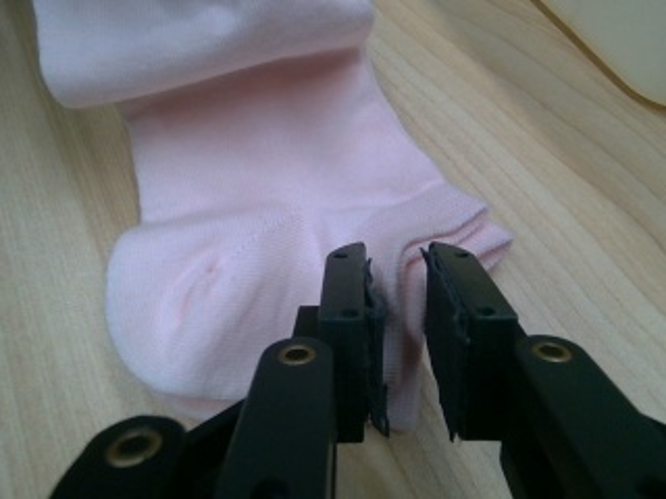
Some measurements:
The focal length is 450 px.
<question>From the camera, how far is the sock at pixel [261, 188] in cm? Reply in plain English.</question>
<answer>The sock at pixel [261, 188] is at a depth of 12.1 centimetres.</answer>
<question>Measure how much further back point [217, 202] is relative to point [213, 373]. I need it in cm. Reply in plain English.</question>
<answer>The distance from the camera to point [217, 202] minus the distance to point [213, 373] comes out to 2.3 centimetres.</answer>
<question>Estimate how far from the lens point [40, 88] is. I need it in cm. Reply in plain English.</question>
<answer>From the lens, point [40, 88] is about 15.9 centimetres away.</answer>
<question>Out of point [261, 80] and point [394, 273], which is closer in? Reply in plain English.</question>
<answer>Of point [261, 80] and point [394, 273], the shallower in depth is point [394, 273].</answer>
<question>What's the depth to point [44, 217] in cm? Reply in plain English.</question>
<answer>From the viewpoint of this photo, point [44, 217] is 13.6 centimetres away.</answer>
